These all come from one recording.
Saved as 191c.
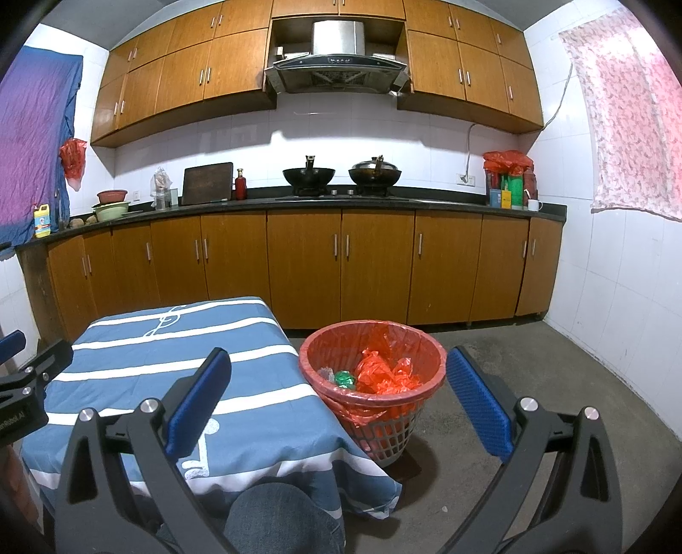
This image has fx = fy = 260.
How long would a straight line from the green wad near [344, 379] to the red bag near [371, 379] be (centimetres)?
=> 7 cm
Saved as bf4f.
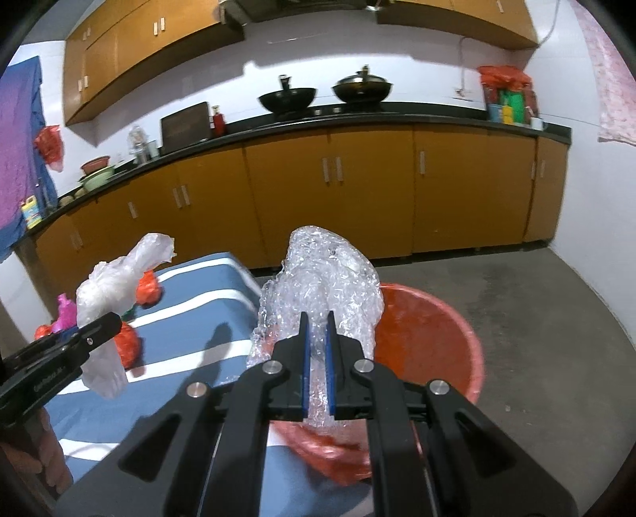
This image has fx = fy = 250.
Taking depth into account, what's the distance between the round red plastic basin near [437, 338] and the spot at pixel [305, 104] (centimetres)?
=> 120 cm
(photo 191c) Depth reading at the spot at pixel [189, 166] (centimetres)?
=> 165 cm
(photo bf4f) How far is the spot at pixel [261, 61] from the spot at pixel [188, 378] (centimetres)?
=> 169 cm
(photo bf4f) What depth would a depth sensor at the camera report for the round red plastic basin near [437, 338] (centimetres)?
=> 32 cm
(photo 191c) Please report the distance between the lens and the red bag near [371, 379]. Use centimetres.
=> 43 cm
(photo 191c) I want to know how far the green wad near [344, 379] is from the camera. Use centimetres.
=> 48 cm
